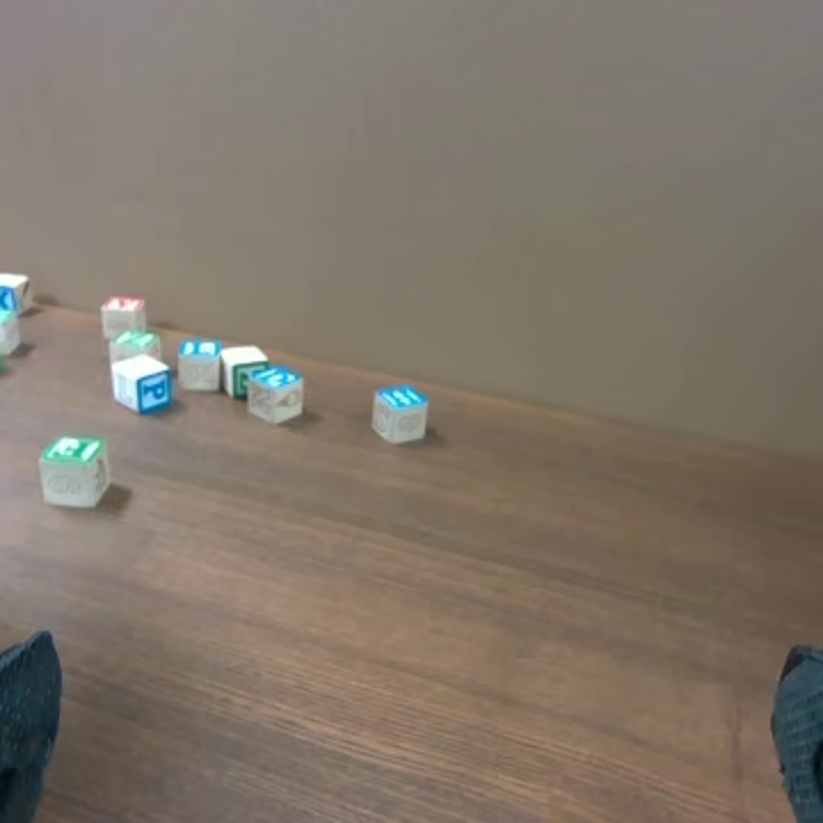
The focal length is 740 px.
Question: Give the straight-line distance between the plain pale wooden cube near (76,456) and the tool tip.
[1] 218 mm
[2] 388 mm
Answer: [2]

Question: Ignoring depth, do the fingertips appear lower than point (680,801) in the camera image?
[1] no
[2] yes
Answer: [1]

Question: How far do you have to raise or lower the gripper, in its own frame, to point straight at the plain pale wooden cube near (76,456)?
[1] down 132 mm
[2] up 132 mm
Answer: [1]

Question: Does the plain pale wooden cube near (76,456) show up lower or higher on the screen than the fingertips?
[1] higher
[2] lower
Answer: [1]

